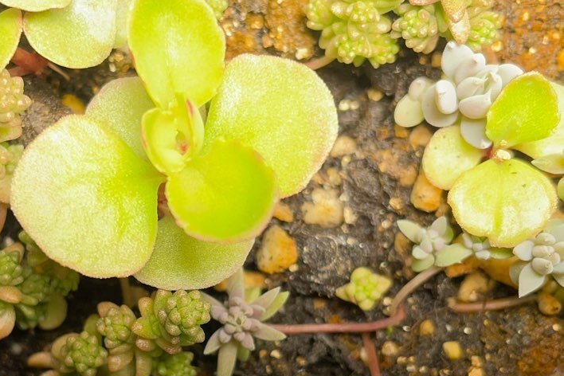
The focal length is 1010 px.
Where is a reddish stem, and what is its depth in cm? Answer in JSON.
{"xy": [343, 325], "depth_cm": 12.5}
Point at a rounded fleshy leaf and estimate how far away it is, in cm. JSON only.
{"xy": [86, 198], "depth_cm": 10.3}
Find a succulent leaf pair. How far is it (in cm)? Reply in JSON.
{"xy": [174, 152], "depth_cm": 10.1}
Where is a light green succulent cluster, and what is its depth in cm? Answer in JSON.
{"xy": [125, 349], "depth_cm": 11.9}
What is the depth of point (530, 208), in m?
0.118
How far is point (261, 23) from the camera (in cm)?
12.9
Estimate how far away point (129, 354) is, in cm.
12.0
